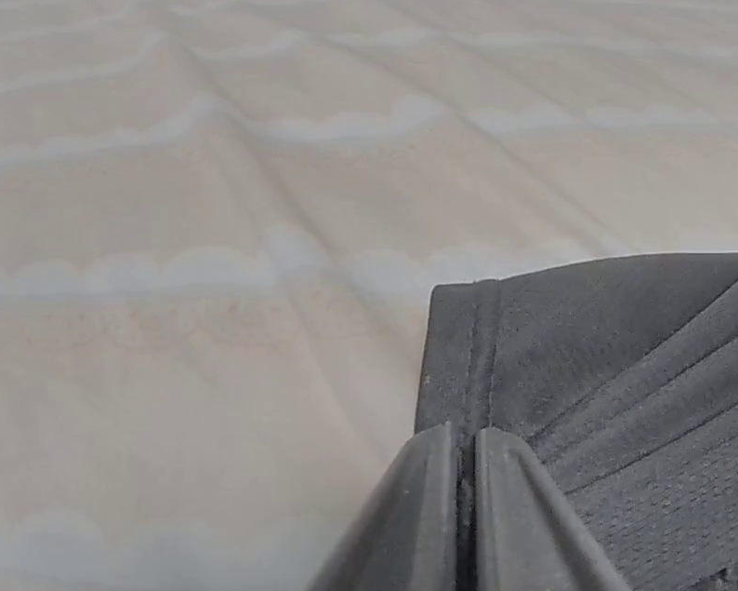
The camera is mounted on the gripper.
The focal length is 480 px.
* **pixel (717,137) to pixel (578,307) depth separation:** 50 millimeters
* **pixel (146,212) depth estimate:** 161 millimeters
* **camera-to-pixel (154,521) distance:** 102 millimeters
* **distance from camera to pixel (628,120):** 174 millimeters
